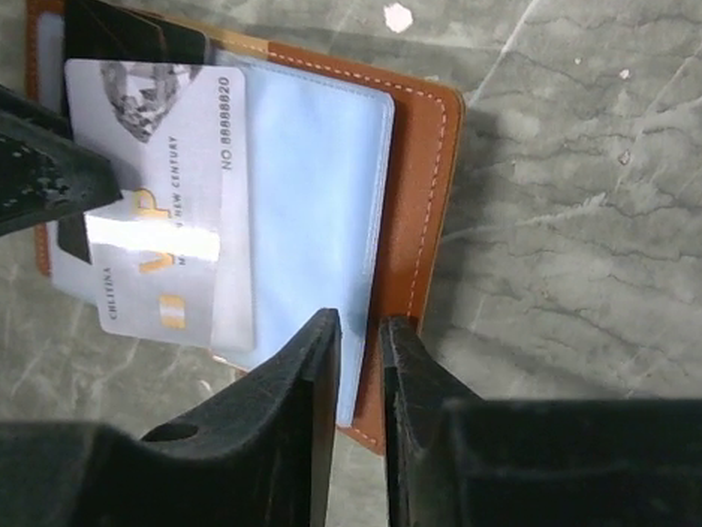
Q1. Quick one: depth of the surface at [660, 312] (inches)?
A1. 5.3 in

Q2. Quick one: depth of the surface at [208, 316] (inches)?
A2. 7.3 in

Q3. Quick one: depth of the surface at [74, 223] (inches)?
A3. 7.7 in

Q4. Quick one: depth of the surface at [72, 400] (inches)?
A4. 10.1 in

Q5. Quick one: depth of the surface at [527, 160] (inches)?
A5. 5.5 in

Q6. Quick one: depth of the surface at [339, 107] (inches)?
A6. 5.6 in

